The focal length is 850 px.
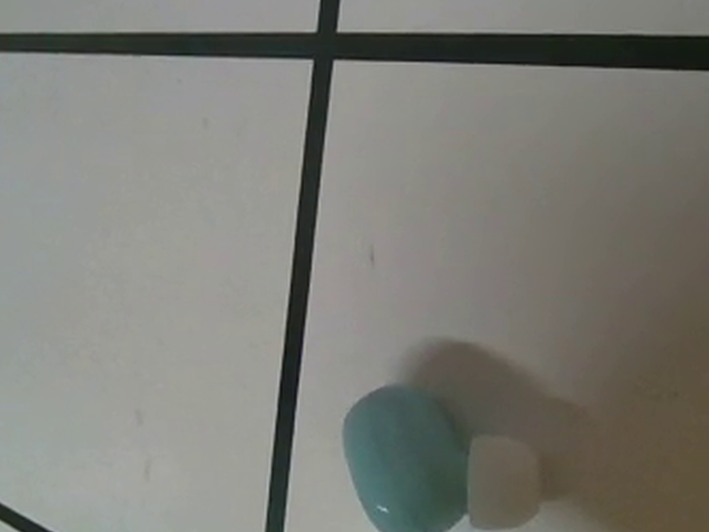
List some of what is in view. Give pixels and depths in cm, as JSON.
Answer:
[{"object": "teal earbud", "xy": [411, 462], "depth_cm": 10.7}]

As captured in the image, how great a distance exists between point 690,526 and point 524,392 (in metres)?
0.026

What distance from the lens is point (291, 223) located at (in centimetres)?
13.4

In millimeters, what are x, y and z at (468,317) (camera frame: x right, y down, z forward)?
(16, 7, 114)

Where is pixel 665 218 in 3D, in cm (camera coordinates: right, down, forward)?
(3.7, -0.6, 9.8)

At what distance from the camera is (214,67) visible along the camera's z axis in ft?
0.471

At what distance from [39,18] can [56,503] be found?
98mm

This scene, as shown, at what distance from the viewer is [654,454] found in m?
0.099

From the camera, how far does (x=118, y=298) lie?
0.160 meters

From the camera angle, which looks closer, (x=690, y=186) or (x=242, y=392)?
(x=690, y=186)

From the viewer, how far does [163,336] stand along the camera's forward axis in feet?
0.500

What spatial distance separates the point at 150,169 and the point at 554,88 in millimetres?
78

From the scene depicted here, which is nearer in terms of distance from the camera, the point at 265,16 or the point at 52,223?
the point at 265,16

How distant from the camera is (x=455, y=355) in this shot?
116mm

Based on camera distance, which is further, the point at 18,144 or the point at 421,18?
the point at 18,144

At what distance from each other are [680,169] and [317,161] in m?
0.055

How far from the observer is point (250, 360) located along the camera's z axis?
139mm

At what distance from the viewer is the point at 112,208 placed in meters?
0.161
